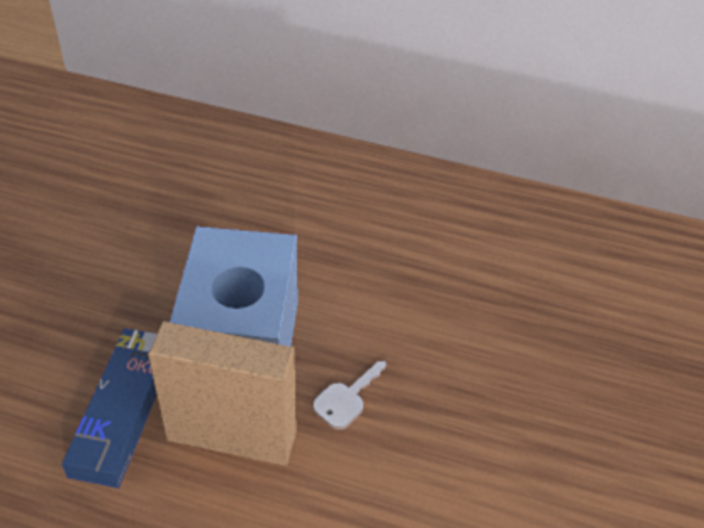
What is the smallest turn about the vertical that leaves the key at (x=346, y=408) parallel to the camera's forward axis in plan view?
41 degrees
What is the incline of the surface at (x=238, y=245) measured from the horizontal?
0 degrees
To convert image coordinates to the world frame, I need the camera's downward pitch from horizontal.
50 degrees
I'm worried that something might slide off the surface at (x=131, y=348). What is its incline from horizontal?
0 degrees
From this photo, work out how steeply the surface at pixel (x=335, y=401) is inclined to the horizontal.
1 degree
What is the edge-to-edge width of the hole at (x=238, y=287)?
3.1 cm
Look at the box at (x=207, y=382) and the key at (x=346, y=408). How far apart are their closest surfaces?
1.8 cm
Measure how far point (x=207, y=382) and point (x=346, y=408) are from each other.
10.4 cm
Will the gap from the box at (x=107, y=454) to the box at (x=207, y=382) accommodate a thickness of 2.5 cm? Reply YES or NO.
NO
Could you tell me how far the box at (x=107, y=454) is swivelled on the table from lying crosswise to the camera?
79 degrees
